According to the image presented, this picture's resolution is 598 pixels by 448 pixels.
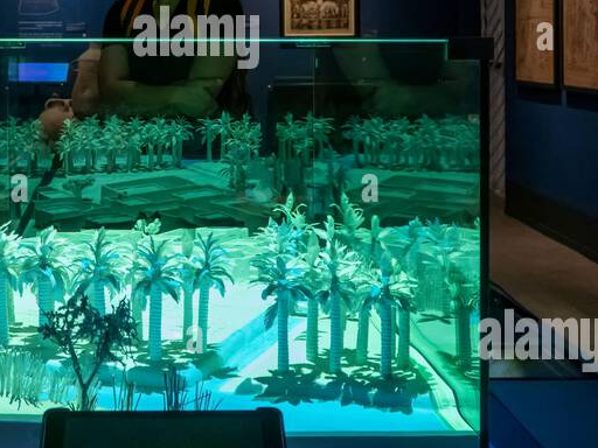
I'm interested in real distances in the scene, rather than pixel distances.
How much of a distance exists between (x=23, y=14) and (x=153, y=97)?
7.14 m

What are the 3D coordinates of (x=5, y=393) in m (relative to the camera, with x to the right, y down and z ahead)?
(-0.52, 0.30, 1.92)

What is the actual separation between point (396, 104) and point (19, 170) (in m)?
0.68

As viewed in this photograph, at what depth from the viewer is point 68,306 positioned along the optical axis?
189 centimetres

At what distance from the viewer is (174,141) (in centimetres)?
189

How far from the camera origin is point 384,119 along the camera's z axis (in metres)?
1.92

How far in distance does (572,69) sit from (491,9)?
247 centimetres

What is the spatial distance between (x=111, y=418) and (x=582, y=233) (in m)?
5.30

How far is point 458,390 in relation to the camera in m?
2.03

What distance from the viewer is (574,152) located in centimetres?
679

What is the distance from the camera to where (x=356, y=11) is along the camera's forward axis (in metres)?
9.11

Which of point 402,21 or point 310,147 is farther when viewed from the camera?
point 402,21

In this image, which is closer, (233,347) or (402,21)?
(233,347)

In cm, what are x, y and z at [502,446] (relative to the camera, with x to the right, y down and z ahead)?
(41, 45, 233)

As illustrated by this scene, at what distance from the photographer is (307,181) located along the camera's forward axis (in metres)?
1.92

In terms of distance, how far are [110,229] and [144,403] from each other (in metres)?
0.32

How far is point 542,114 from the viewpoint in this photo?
7.34 metres

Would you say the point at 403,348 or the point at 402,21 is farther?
the point at 402,21

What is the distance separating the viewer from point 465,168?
1931 mm

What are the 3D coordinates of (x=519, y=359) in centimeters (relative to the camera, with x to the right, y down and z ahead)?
(60, 37, 311)

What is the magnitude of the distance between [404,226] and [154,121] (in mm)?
486
